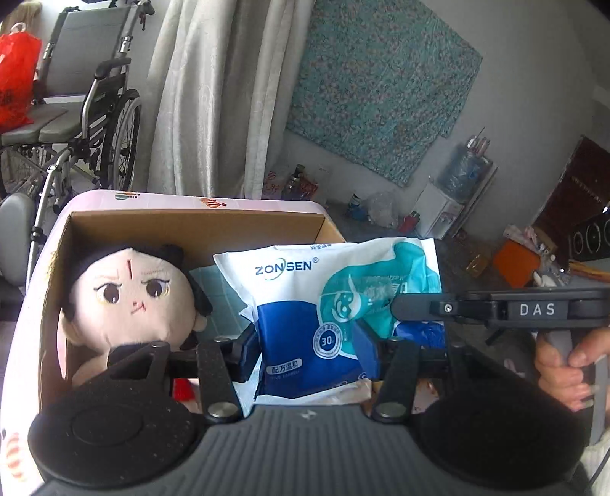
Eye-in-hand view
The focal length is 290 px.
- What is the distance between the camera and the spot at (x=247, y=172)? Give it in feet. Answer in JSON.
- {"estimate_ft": 3.2}
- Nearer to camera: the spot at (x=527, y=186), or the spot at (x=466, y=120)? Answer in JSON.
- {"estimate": "spot at (x=466, y=120)"}
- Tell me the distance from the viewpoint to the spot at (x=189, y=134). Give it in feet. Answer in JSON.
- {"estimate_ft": 2.7}
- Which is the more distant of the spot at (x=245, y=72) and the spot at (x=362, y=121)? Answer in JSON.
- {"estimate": "spot at (x=362, y=121)"}
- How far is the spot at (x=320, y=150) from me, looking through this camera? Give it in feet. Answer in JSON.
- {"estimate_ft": 5.7}
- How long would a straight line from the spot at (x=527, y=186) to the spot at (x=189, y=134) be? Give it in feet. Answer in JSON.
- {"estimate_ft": 10.1}
